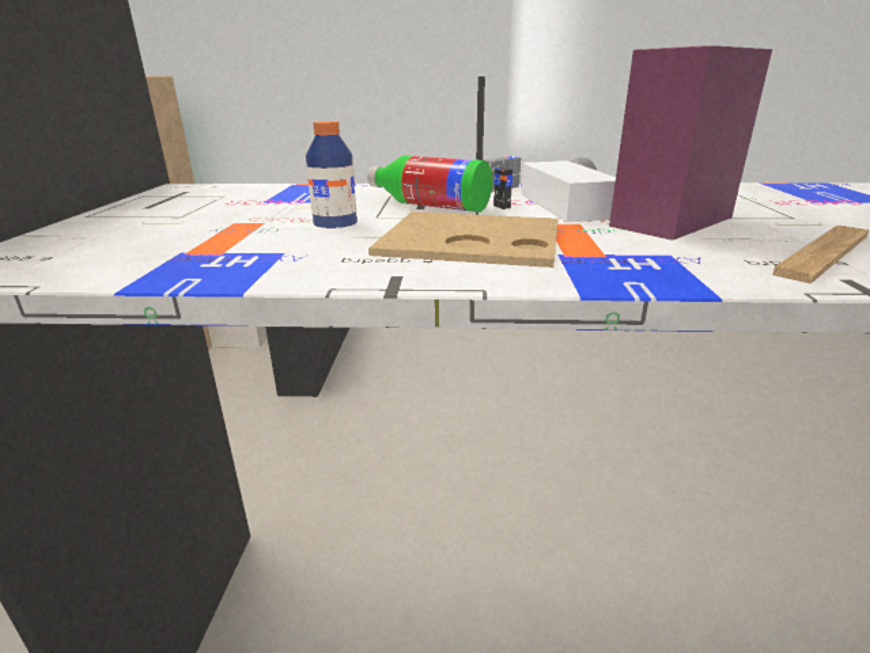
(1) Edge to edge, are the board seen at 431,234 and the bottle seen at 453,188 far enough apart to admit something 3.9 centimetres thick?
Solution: no
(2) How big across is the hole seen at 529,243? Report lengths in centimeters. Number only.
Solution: 3.8
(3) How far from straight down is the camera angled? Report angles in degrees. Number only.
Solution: 64
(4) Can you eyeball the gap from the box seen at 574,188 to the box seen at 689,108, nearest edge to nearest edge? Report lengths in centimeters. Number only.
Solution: 1.2
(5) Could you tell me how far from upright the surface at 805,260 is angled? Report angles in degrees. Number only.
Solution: 90
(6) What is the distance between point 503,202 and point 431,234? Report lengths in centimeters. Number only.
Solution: 18.3
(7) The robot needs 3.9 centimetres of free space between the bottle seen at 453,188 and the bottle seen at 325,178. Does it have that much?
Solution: yes
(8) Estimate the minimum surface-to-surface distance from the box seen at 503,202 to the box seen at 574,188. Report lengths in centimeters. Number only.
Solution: 4.4
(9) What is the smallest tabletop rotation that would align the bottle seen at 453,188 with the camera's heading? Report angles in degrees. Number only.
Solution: 60
